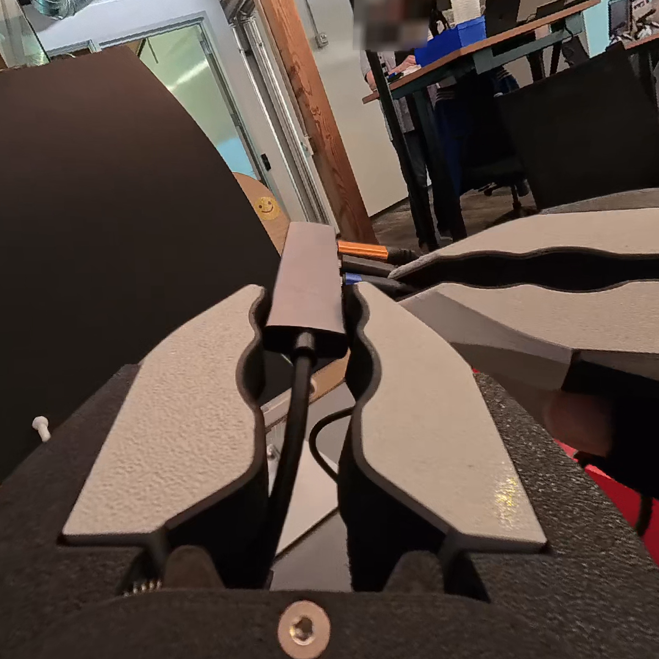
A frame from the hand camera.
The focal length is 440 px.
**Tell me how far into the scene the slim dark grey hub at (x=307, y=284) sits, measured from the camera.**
It's roughly 13.3 cm from the lens.

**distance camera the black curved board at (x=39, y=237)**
Depth: 36.7 cm.

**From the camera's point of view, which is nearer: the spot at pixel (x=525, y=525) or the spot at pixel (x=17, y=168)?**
The spot at pixel (x=525, y=525) is in front.

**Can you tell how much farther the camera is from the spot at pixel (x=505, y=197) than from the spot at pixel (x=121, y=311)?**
Looks like 381.7 cm.

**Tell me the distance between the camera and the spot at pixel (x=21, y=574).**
The depth is 5.7 cm.

